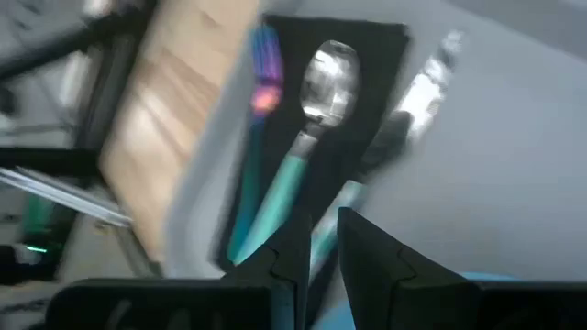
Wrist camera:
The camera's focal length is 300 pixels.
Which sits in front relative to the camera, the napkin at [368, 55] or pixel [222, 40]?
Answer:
The napkin at [368, 55].
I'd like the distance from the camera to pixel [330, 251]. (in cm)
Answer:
21.5 cm.
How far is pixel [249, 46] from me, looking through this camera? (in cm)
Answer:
24.3 cm.
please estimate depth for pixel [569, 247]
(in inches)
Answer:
6.0 in.
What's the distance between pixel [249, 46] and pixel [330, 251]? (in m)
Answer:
0.174 m.
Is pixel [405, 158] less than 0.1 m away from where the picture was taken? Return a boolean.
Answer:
False
